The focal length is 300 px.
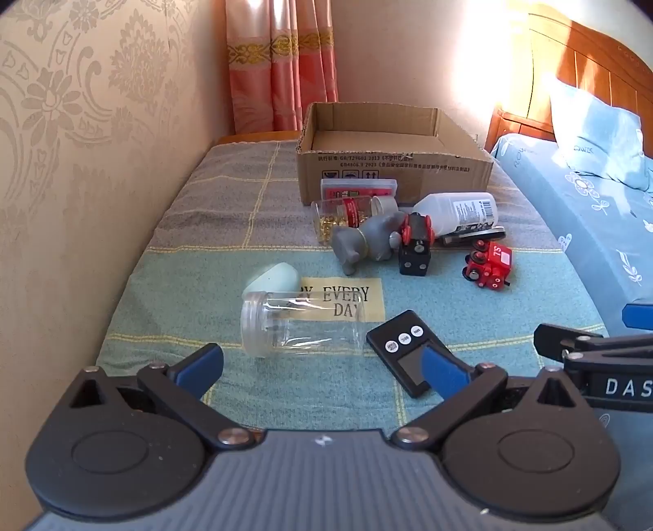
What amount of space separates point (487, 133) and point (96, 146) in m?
1.428

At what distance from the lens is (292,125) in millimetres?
649

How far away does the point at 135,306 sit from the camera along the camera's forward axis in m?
0.276

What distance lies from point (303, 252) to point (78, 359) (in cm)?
27.1

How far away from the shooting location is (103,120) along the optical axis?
9.42 inches

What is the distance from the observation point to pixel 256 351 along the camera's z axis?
21.7 centimetres

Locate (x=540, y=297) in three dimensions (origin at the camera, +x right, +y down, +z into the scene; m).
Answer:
(0.242, 0.026, 0.274)

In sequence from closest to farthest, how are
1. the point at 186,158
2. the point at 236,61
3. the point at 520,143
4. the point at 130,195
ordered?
the point at 130,195
the point at 186,158
the point at 236,61
the point at 520,143

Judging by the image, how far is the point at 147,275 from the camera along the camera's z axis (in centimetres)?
30.8

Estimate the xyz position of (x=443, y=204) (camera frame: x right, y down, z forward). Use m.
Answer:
(0.121, -0.070, 0.285)

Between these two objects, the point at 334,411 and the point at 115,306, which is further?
the point at 115,306

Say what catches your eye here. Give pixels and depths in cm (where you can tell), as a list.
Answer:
- grey elephant toy [363, 242]: 28.6 cm
- black-and-red toy [416, 244]: 27.4 cm
- open cardboard box [392, 163]: 33.5 cm
- clear jar [298, 324]
- red toy train [487, 265]: 27.4 cm
- pink case [359, 189]: 33.5 cm

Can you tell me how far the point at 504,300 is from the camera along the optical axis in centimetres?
27.4

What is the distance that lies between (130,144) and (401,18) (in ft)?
3.606

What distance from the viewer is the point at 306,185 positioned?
361 mm

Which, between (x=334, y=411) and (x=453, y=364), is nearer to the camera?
(x=453, y=364)

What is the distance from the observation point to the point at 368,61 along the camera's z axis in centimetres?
95.6

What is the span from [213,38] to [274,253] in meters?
0.519
